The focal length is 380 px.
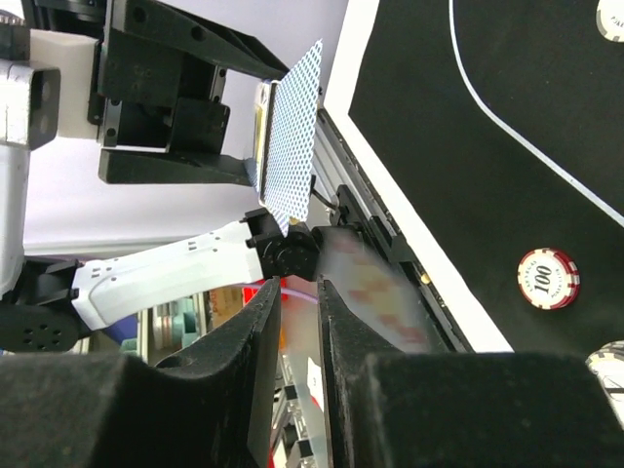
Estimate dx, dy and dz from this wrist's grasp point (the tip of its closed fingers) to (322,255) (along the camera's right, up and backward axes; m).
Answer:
(0.015, -0.004, -0.302)

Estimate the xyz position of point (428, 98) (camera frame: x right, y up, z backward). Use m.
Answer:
(0.110, 0.132, -0.368)

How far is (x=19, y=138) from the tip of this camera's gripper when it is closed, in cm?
15.3

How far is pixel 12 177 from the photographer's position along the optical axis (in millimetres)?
316

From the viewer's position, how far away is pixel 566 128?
0.240 m

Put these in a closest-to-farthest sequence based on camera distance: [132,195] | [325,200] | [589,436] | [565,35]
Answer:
[589,436]
[565,35]
[325,200]
[132,195]

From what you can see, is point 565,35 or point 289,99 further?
point 565,35

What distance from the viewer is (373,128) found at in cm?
46.7

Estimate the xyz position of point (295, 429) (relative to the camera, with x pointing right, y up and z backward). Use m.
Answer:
(-0.041, -0.429, -0.845)

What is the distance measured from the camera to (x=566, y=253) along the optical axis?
24.4 centimetres

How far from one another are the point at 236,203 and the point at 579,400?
76.5 cm

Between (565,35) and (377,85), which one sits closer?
(565,35)

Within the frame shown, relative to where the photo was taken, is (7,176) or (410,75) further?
(410,75)

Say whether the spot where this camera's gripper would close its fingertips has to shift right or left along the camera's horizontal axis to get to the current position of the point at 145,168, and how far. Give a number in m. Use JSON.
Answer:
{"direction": "left", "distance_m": 0.100}

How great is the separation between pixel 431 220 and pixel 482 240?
2.69 inches

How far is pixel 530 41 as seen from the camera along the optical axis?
0.856 feet

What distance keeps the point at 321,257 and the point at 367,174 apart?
0.127 m

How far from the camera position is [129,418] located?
38 mm

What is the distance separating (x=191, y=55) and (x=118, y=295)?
0.881 ft

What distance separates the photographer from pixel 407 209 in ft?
1.348

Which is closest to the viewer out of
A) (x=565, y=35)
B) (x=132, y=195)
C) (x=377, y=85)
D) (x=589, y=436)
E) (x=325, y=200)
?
(x=589, y=436)

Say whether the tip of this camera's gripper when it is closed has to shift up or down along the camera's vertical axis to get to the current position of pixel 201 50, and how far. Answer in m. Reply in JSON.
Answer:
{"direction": "up", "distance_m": 0.122}

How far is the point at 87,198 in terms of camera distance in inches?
26.01

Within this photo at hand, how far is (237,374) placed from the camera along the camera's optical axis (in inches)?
2.82

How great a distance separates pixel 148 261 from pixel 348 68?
1.178 ft

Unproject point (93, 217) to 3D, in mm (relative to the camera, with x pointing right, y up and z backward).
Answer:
(-403, 33, -691)

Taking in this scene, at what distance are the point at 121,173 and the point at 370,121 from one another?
323mm
